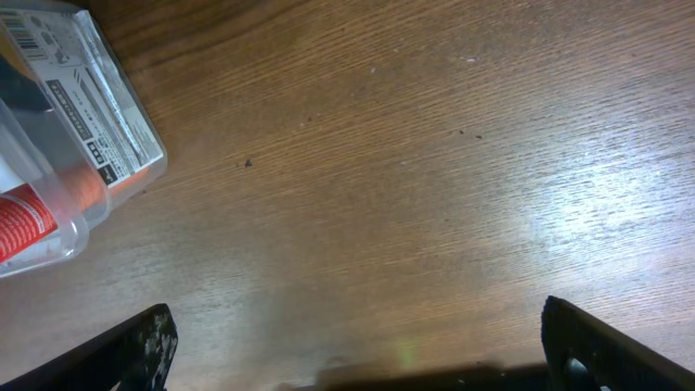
Estimate how far from the lens the point at (207, 50) is. Reply in plain English.
The point at (207, 50) has a depth from the camera of 8.4 inches.

The point at (61, 156) — depth? Reply in plain English.
The depth of the point at (61, 156) is 6.6 inches.

For this image, determine the depth of the point at (307, 263). Reply in plain English.
The picture puts the point at (307, 263) at a depth of 10.7 inches.

The point at (560, 183) closer than 21 inches to the lens?
yes

the point at (119, 178) further than 13 inches from cam
no

What's the straight distance from the point at (61, 156) over to the point at (119, 178)? Reply in plain English.
The Euclidean distance from the point at (61, 156) to the point at (119, 178) measures 1.3 inches.

